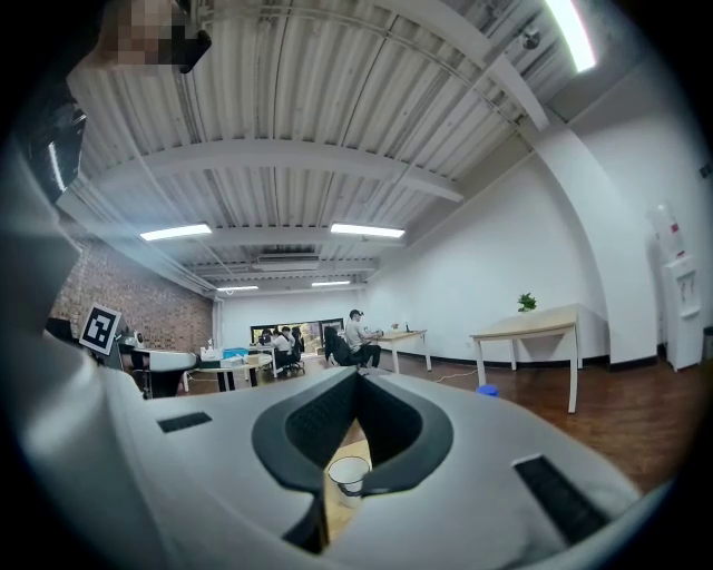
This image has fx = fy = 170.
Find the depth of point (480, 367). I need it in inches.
55.5in
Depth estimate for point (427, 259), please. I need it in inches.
125.4in
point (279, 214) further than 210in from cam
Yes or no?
no
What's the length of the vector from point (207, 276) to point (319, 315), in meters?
3.464m
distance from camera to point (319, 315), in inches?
204.0in
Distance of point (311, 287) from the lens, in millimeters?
5094mm
